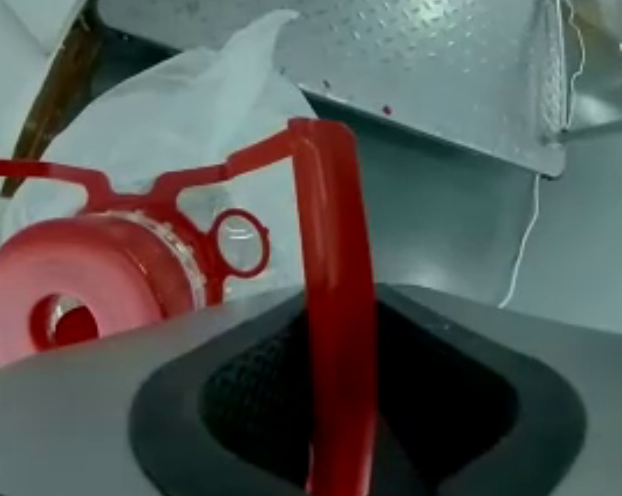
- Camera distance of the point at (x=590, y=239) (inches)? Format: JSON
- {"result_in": 40.9}
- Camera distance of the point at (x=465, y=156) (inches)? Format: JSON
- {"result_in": 33.7}
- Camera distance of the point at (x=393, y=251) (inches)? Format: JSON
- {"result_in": 32.8}
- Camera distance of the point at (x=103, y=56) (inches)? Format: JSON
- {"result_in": 22.6}
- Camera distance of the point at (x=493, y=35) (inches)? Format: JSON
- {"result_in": 25.3}
